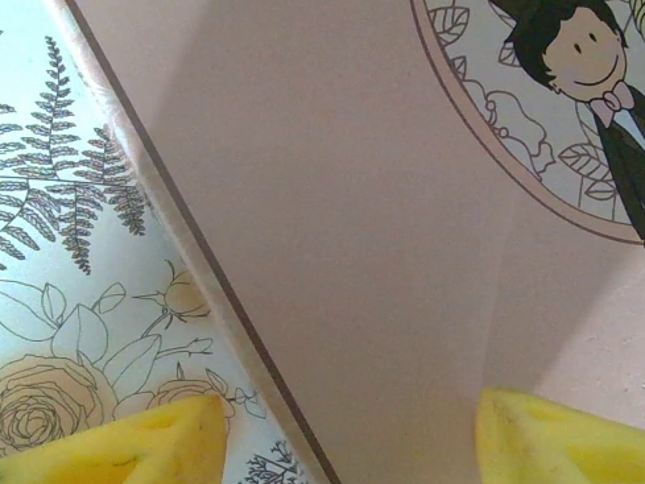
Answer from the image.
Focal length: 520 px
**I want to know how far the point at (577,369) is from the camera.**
10 cm

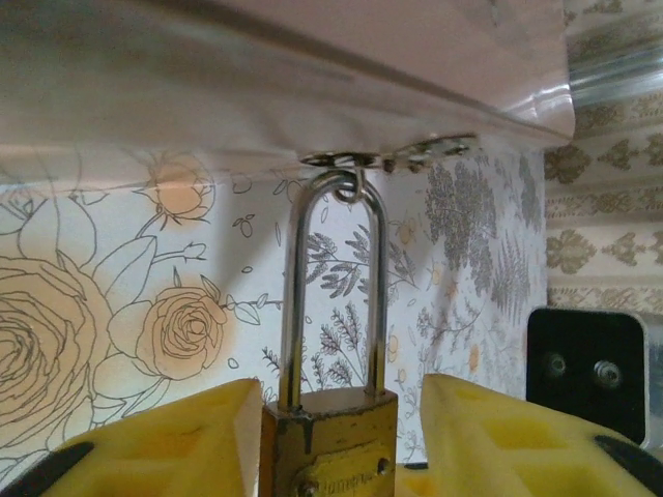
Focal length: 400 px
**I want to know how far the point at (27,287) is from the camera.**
8 cm

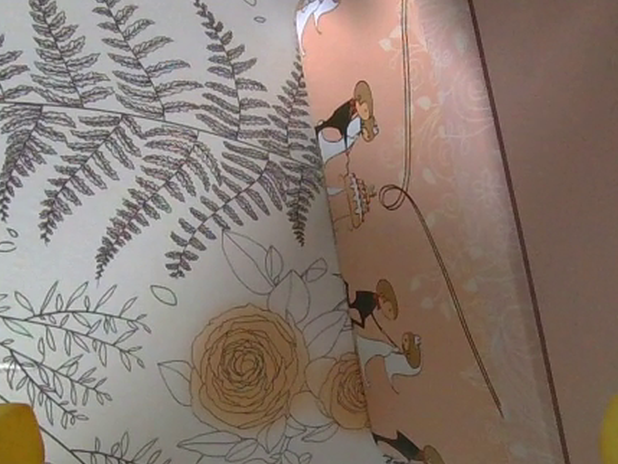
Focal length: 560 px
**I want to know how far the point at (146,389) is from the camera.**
17 cm

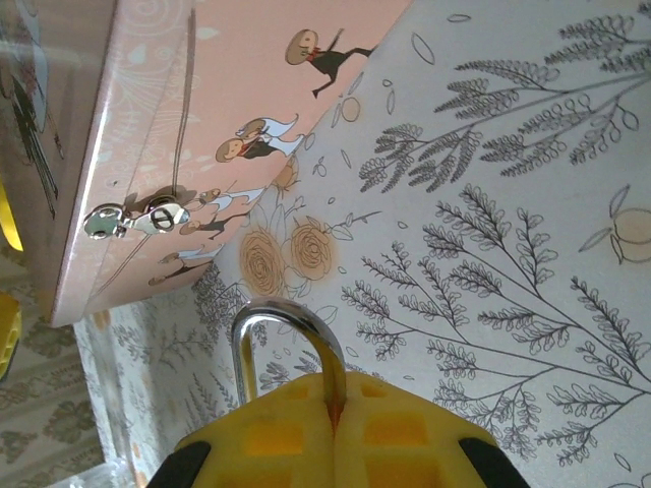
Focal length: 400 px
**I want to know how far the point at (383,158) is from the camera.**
15 cm

